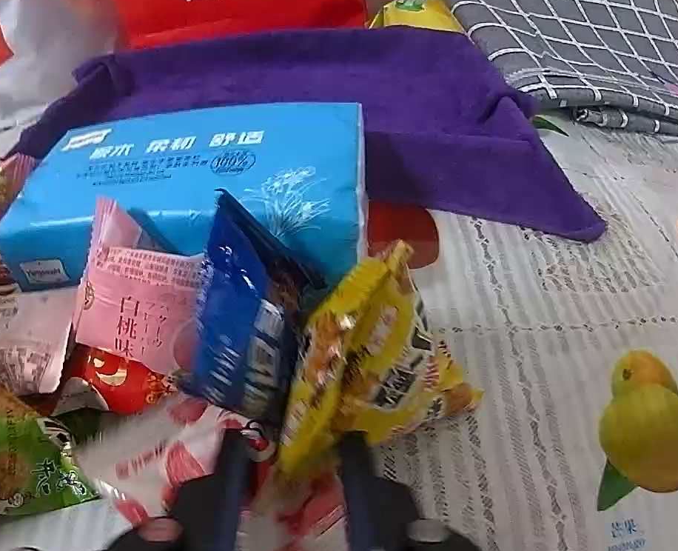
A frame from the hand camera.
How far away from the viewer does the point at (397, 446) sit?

approximately 0.146 m

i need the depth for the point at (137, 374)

approximately 0.141 m

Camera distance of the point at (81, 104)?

approximately 0.318 m

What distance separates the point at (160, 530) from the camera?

approximately 0.068 m

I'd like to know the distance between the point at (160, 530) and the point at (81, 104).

approximately 0.363 m

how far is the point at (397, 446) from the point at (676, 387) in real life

approximately 0.131 m

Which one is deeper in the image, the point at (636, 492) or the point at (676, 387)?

the point at (676, 387)

